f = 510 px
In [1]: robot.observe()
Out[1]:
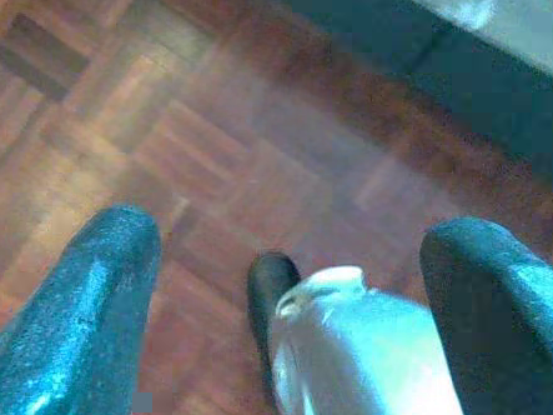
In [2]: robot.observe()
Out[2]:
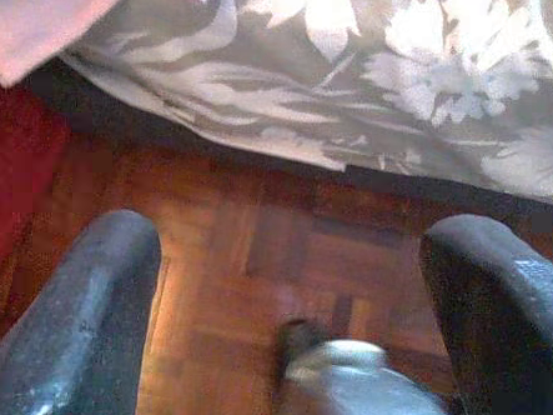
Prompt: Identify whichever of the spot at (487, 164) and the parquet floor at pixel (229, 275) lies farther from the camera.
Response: the parquet floor at pixel (229, 275)

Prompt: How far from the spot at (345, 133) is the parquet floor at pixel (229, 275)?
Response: about 308 mm

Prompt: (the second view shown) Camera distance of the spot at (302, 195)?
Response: about 679 mm

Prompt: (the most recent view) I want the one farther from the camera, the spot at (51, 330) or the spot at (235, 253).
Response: the spot at (235, 253)

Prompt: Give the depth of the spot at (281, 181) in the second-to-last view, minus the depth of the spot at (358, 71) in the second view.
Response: 332 mm

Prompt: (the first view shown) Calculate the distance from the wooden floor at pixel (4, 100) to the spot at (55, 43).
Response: about 107 mm

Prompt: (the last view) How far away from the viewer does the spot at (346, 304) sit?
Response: about 666 mm

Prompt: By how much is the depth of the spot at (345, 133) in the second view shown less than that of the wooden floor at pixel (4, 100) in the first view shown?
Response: 239 mm

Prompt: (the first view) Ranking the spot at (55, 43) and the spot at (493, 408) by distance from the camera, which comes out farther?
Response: the spot at (55, 43)

